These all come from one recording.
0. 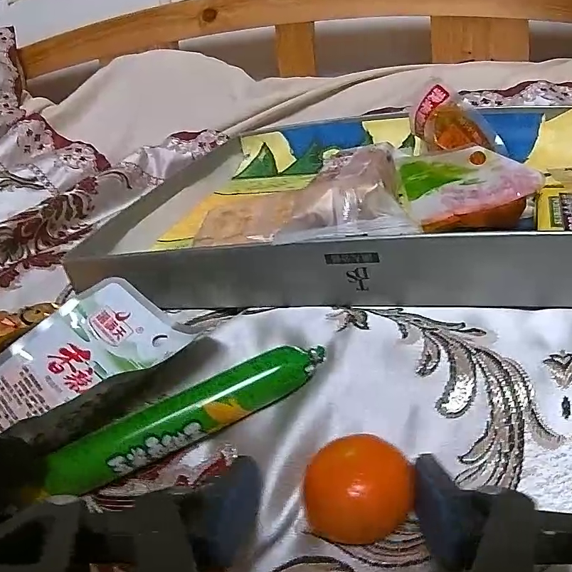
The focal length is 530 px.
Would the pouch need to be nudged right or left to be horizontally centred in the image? Right
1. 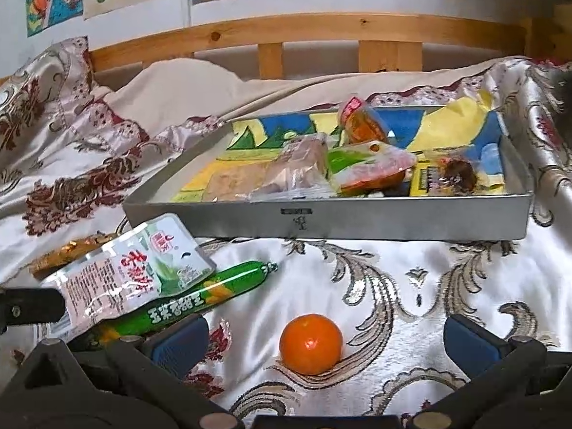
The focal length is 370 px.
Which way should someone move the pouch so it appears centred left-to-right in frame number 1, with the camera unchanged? Right
